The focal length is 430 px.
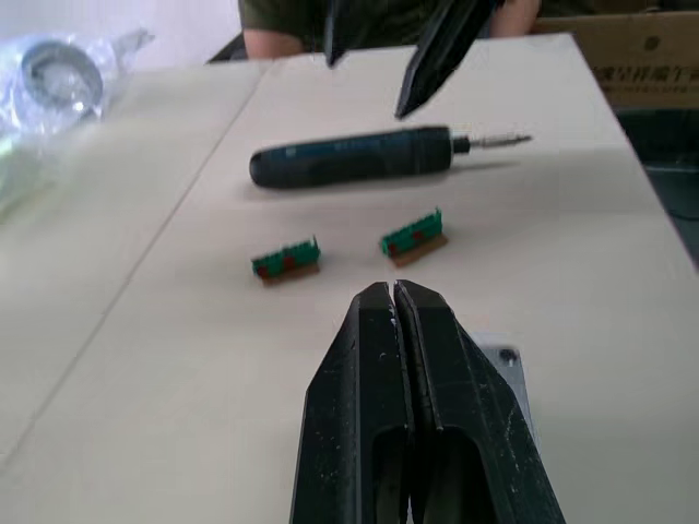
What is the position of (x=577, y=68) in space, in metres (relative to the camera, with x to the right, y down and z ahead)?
(0.252, -0.215, 0.472)

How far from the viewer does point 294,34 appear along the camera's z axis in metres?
0.692

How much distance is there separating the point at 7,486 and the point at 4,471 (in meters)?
0.011

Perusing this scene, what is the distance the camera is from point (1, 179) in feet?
1.352

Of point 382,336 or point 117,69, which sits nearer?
point 382,336

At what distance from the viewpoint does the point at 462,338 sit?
2.76 inches

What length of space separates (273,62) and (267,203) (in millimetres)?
365

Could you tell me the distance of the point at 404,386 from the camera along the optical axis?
0.204 feet

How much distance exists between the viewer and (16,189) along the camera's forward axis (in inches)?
16.73

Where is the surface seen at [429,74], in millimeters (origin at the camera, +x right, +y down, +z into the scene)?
(35, -83, 191)

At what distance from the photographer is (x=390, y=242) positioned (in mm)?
295

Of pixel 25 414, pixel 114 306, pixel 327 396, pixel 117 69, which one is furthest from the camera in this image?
pixel 117 69

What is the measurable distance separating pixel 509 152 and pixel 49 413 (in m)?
0.391

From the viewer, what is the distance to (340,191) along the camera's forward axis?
1.216ft

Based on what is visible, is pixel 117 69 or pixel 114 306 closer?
pixel 114 306

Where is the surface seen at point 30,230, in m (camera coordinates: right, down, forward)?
(-0.301, -0.029, 0.398)

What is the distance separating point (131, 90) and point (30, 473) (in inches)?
21.76

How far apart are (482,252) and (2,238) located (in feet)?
1.401

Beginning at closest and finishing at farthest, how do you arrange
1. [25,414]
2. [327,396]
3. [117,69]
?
[327,396] < [25,414] < [117,69]

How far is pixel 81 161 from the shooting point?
48.1 centimetres

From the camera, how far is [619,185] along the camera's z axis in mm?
328

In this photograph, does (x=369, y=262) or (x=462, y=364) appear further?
(x=369, y=262)

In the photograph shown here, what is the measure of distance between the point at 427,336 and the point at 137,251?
34.2 cm
